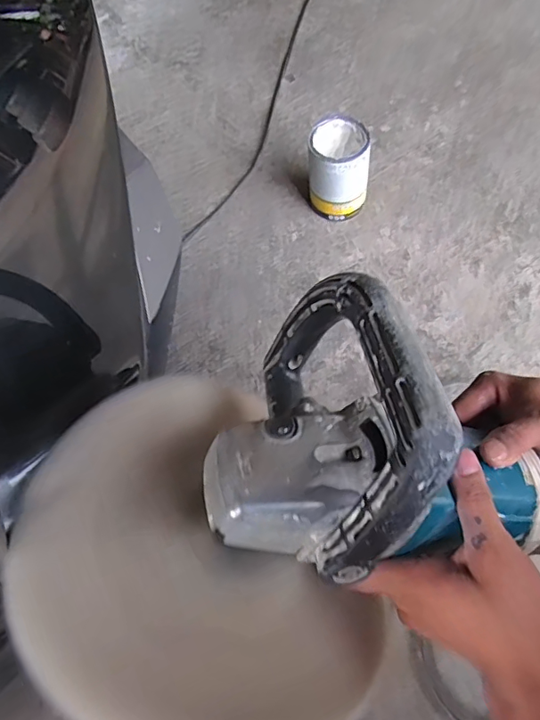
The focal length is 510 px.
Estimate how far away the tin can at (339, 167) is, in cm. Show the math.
Opposite edges: (339, 115), (339, 220)
Physical size ≈ 17.5 cm
Apparent size = 220 - 115 = 105 px
Distance = focal length × physical size / apparent size = 510 × 17.5 / 105 = 85.0 cm
